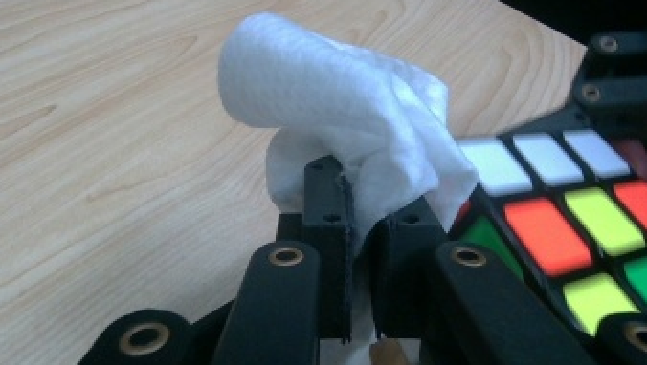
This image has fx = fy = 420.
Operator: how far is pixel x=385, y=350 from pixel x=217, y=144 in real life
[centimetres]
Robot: I'd say 12.6 cm.
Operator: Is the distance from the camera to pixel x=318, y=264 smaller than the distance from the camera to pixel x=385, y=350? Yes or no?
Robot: yes
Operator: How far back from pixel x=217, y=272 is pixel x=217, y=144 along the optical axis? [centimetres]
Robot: 4.3 cm, approximately.
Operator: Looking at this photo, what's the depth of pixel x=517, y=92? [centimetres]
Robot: Close to 31.6 cm.
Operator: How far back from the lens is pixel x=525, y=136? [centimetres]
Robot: The camera is 10.6 cm from pixel x=525, y=136.
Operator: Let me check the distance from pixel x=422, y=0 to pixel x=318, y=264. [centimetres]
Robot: It comes to 36.6 cm.
